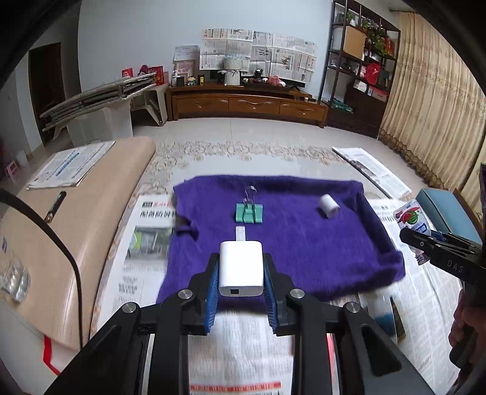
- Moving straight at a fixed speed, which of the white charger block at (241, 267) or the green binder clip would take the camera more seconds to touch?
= the green binder clip
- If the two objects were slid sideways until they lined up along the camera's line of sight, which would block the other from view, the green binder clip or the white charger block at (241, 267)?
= the white charger block
